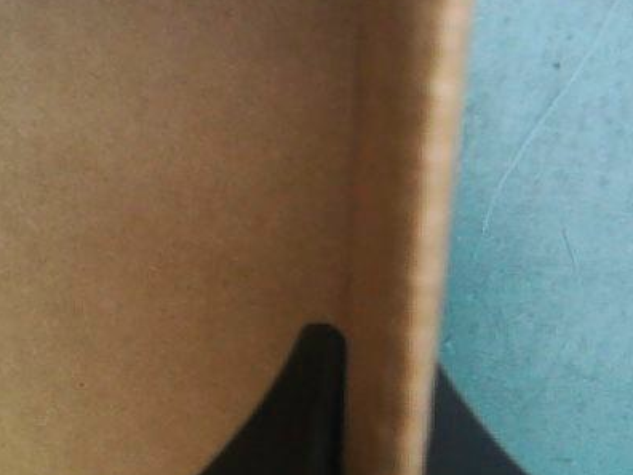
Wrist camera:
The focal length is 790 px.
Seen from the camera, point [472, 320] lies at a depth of 25 cm.
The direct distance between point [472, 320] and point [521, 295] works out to 2 cm.
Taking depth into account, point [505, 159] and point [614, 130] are 3 cm apart.
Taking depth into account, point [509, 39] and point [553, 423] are 12 cm apart.
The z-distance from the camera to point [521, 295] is 25 cm.
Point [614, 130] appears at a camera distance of 24 cm.
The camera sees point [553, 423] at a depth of 25 cm.
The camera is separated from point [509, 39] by 24 cm.
